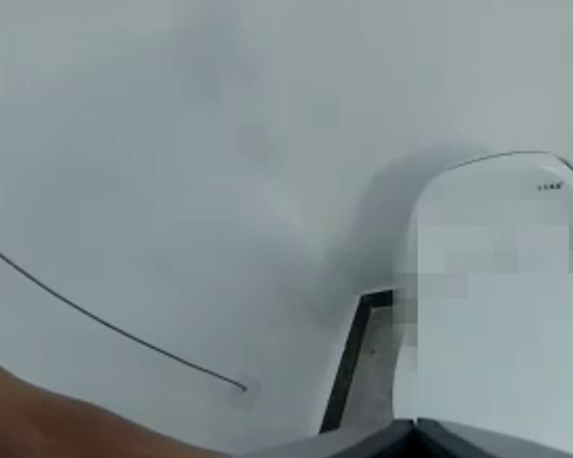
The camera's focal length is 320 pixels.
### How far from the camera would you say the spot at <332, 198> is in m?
1.041

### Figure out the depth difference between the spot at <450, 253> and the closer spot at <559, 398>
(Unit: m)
0.324

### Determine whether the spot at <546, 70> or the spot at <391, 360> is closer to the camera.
spot at <546, 70>

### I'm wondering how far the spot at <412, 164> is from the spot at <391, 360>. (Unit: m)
0.688

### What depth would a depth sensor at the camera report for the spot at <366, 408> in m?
0.953

